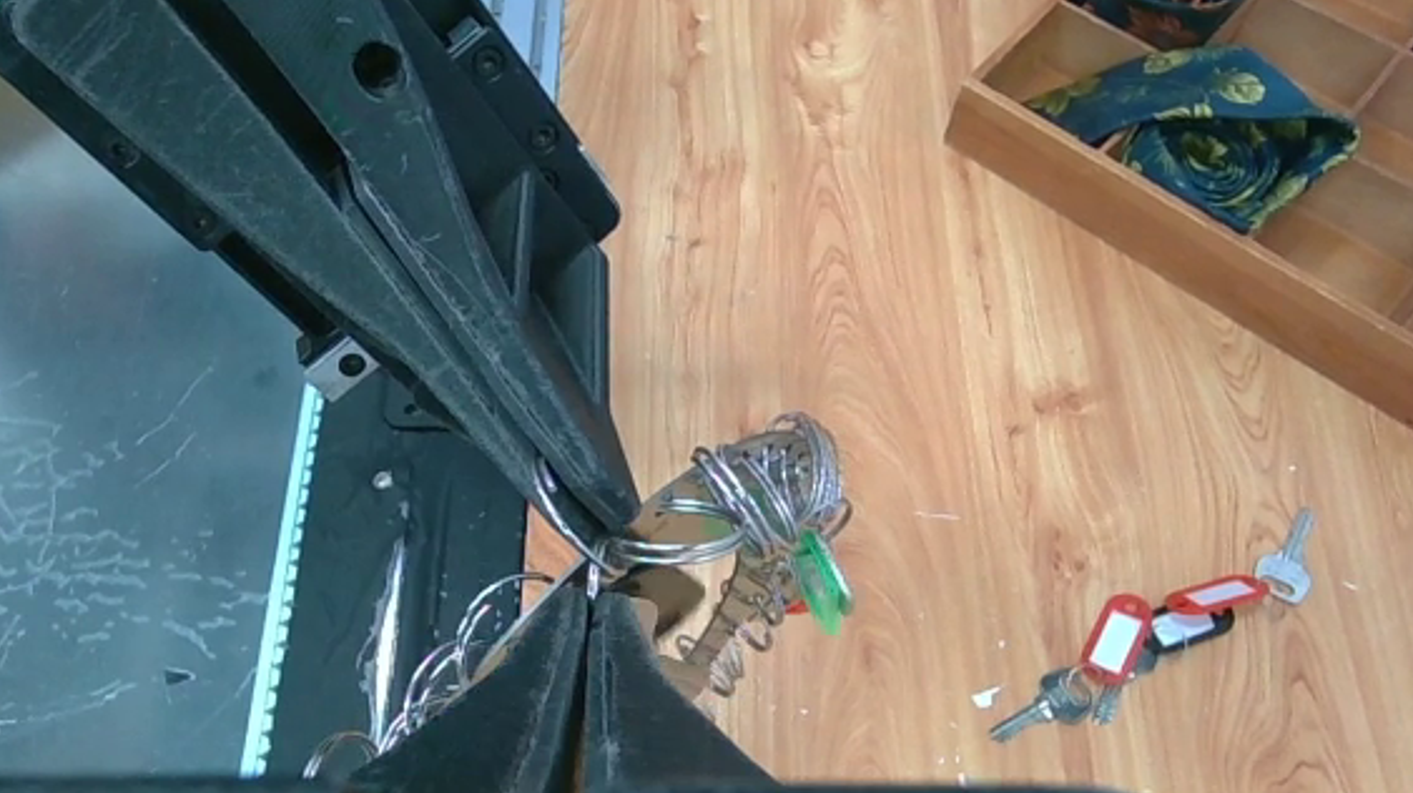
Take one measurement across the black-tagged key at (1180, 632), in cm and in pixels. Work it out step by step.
Actual size ≈ 3.5 cm
Endpoints: (1153, 631), (1226, 634)
Size in pixels = √((1226 − 1153)² + (634 − 631)²) = 73 px
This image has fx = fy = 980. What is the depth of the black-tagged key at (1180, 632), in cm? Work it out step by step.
Depth = focal length × actual size / size in pixels = 980 × 3.5 / 73 = 47.0 cm
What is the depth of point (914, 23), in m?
0.63
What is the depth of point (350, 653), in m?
0.49
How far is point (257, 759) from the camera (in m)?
0.47
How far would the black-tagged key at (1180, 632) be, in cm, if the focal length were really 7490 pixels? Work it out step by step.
Depth = focal length × actual size / size in pixels = 7490 × 3.5 / 73 = 359.1 cm
